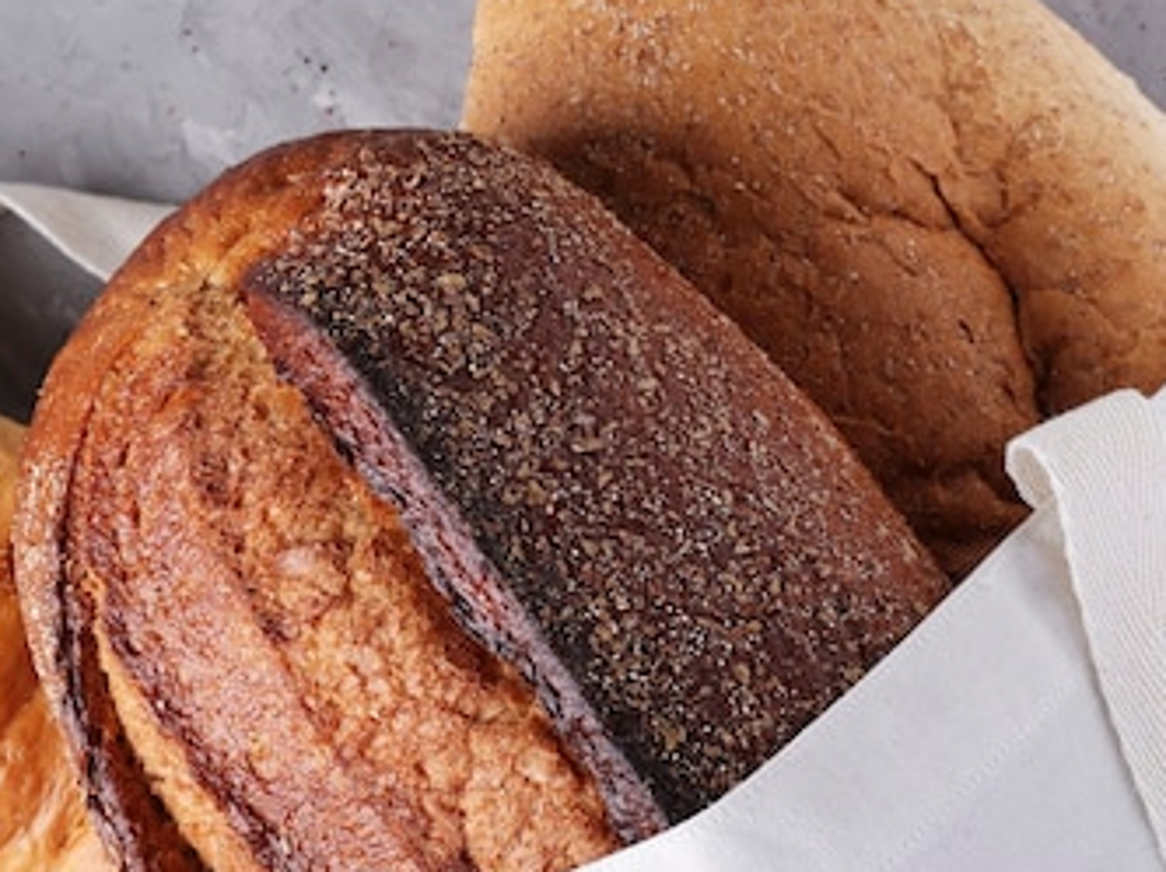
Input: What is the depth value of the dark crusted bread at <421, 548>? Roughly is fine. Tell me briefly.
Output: The dark crusted bread at <421, 548> is at a depth of 602 mm.
